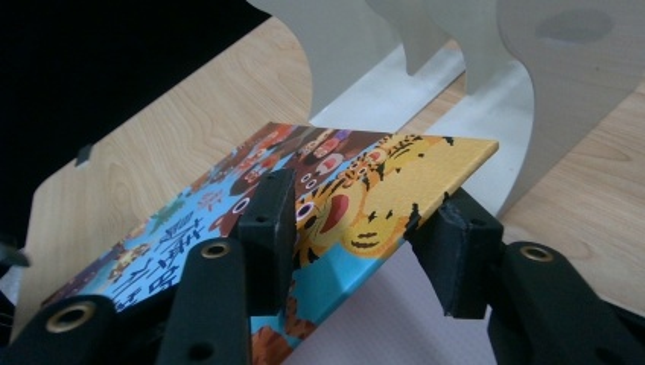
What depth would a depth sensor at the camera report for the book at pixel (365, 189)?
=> Roughly 11.2 cm
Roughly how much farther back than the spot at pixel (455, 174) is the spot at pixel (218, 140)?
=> Roughly 26.8 cm
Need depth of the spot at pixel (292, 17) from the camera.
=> Roughly 25.9 cm
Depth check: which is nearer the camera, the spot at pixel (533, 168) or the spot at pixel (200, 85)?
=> The spot at pixel (533, 168)
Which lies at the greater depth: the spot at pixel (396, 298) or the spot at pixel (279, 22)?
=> The spot at pixel (279, 22)
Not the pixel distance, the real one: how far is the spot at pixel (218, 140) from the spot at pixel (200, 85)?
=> Roughly 16.5 cm
